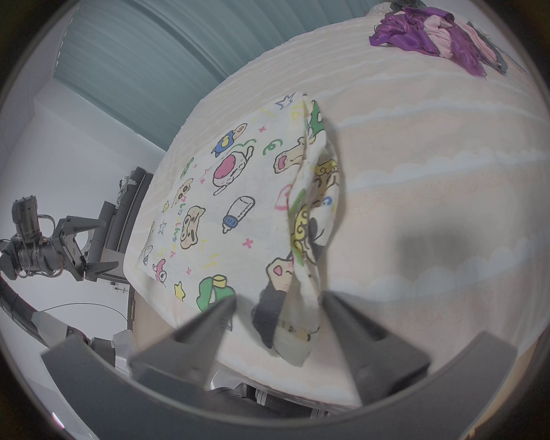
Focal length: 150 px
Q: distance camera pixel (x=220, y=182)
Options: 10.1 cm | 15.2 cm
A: 15.2 cm
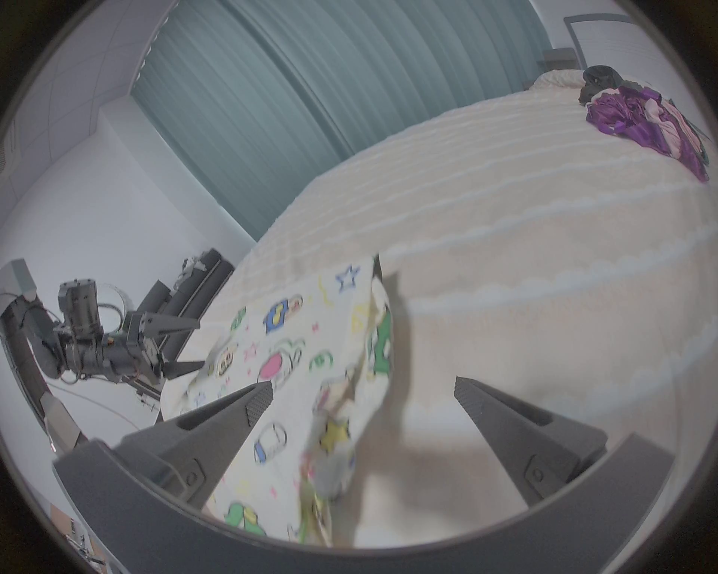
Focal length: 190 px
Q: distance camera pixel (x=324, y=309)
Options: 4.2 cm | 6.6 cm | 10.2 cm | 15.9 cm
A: 15.9 cm
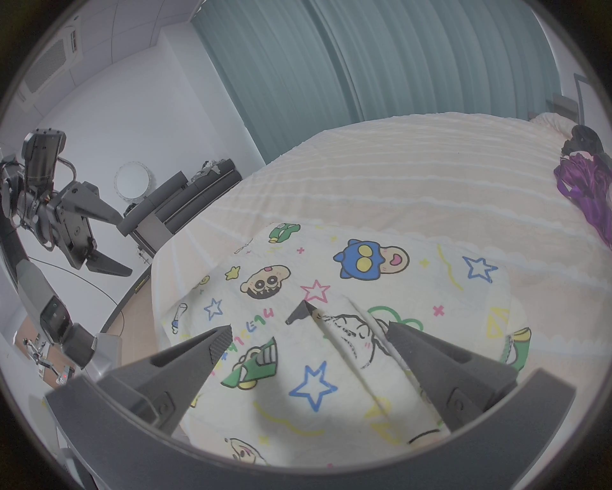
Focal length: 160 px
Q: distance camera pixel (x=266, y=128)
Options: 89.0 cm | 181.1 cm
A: 181.1 cm
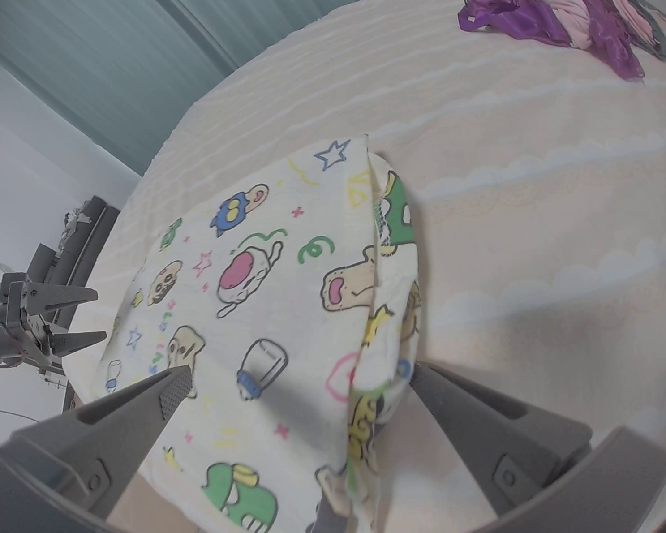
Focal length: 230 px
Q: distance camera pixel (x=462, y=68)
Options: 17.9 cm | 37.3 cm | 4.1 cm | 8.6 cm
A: 17.9 cm
